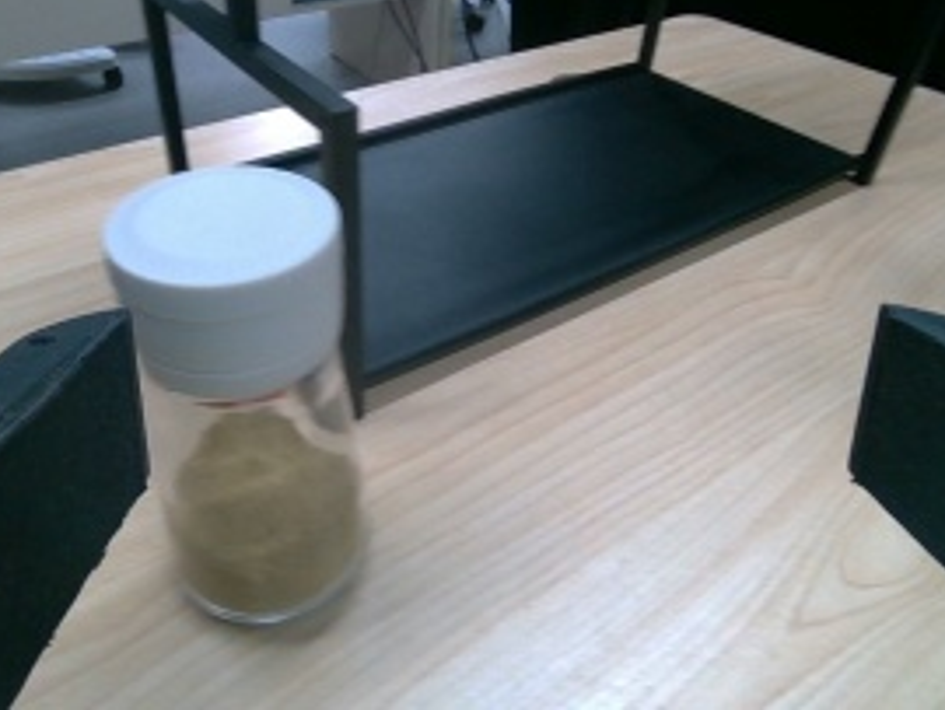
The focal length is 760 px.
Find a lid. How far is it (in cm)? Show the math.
Pixel: (225, 236)
Endpoints: (113, 283), (341, 283)
Size in the image = 341 - 113 = 228 px
True size ≈ 5.4 cm
Distance from the camera = focal length × true size / size in the image = 760 × 5.4 / 228 = 18.0 cm
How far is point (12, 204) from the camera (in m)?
0.483
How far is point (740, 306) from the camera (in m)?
0.398
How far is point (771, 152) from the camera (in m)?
0.524
